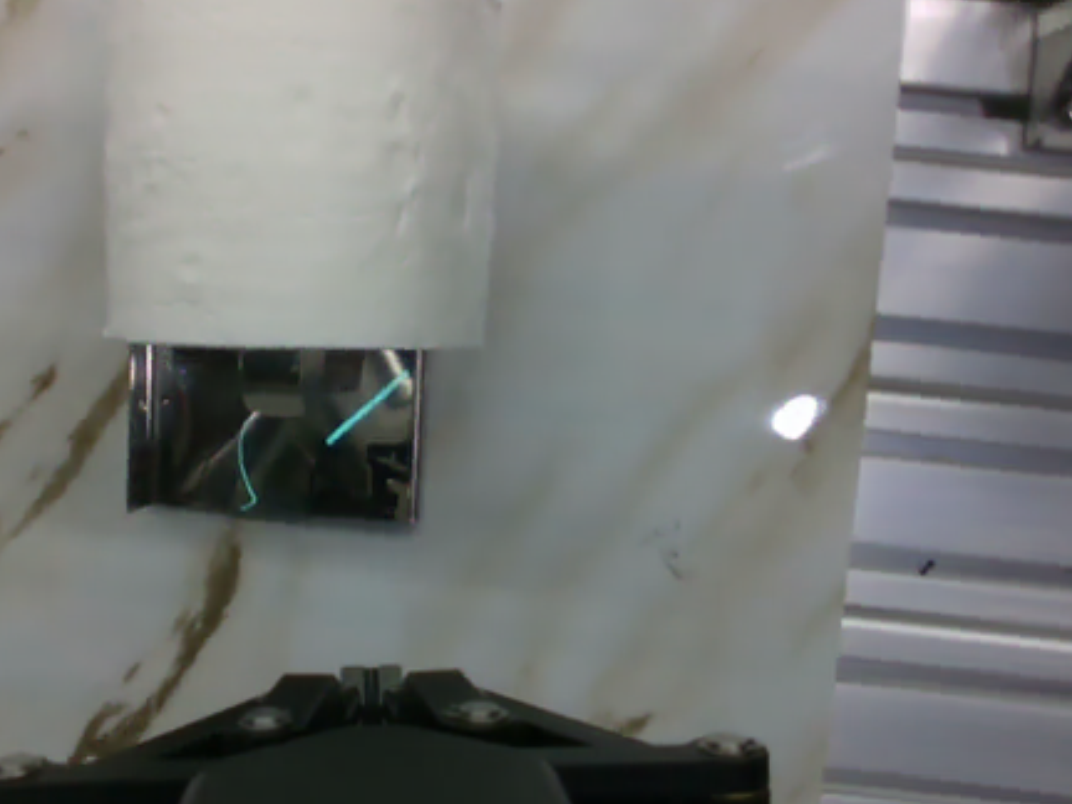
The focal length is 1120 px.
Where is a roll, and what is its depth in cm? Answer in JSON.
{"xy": [299, 152], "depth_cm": 28.1}
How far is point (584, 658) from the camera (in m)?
0.40
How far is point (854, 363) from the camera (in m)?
0.39
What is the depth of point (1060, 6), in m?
0.38
